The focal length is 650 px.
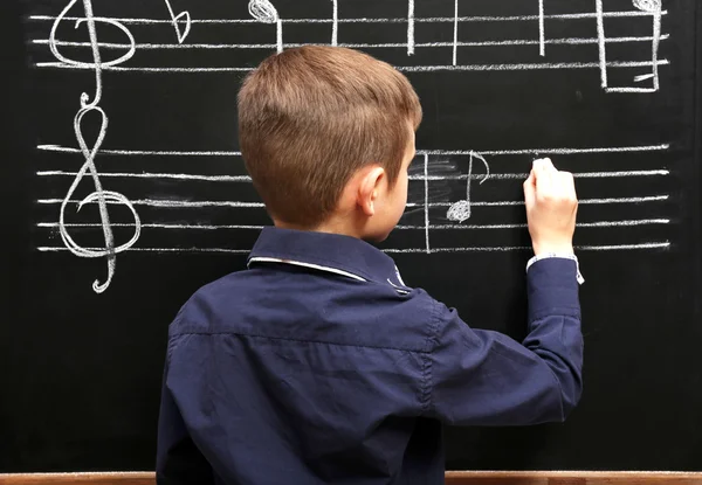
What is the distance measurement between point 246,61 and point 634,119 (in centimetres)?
63

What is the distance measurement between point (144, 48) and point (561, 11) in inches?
26.3

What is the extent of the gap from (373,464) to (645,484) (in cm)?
60

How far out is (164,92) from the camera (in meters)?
1.06

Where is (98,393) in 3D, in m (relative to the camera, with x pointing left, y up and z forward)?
(0.44, -0.26, 1.12)

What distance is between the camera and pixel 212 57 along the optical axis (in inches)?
41.3

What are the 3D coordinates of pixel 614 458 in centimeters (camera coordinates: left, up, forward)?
(-45, -37, 110)

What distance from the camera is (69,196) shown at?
1077mm

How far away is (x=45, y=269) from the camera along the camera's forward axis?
1.09 metres

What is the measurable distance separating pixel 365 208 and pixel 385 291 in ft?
0.35

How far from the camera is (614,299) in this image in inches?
41.9

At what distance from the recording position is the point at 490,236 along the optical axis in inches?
41.7

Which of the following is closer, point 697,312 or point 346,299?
point 346,299

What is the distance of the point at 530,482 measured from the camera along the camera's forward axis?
111cm

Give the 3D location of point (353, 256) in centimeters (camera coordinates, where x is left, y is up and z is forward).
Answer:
(0, -2, 79)

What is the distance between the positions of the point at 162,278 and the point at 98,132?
0.26 metres

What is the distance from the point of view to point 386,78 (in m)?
0.79

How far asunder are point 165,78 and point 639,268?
83 centimetres

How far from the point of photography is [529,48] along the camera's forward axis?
1.02 metres

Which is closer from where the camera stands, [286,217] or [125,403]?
[286,217]

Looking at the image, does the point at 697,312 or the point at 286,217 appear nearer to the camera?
the point at 286,217
